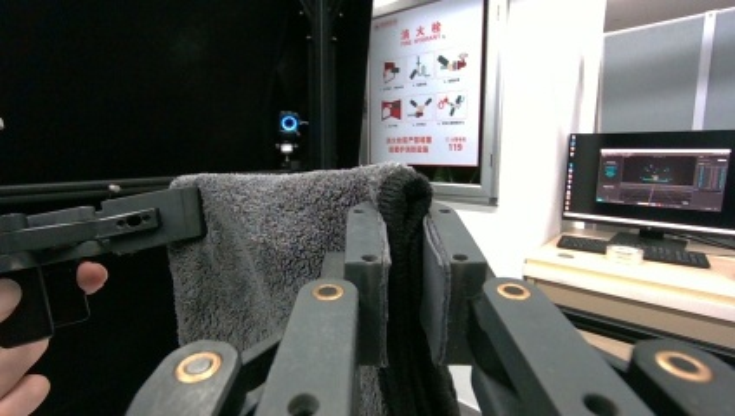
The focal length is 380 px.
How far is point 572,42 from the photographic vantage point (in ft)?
5.021

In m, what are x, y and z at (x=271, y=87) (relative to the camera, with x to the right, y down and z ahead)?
(-0.349, -0.439, 1.375)

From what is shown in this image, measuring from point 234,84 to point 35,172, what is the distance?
23.92 inches

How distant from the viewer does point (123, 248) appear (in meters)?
0.165

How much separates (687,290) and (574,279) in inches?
10.87

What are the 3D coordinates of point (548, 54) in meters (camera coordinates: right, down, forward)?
(0.663, -0.559, 1.366)

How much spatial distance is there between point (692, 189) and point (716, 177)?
0.237 ft

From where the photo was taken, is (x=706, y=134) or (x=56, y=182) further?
(x=706, y=134)

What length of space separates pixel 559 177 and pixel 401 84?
29.74 inches

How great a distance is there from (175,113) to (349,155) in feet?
2.056

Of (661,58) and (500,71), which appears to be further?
(661,58)

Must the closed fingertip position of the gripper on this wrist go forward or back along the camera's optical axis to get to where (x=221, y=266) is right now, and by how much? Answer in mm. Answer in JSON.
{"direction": "forward", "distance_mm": 62}

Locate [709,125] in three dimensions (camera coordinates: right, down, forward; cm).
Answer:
(130.6, -31.2, 142.5)

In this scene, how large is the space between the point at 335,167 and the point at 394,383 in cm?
143.1

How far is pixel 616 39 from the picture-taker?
1581 millimetres

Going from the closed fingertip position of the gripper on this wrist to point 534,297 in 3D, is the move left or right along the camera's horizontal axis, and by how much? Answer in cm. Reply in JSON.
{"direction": "right", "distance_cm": 2.2}

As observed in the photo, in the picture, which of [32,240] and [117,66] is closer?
[32,240]

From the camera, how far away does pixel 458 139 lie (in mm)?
1376

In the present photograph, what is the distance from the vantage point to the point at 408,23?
1434 millimetres

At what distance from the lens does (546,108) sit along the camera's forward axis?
1.402 meters

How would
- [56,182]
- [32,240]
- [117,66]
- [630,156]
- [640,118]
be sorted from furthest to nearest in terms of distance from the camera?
1. [640,118]
2. [630,156]
3. [117,66]
4. [56,182]
5. [32,240]

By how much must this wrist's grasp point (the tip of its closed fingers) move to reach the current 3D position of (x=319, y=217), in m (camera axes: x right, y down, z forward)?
(-0.025, -0.003, 0.020)

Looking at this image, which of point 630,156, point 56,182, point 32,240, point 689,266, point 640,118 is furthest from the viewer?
point 640,118

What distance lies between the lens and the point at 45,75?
2.963ft

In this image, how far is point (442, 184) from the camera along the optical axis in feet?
4.715

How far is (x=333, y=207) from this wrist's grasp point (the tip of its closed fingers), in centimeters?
2.5

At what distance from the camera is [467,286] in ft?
0.261
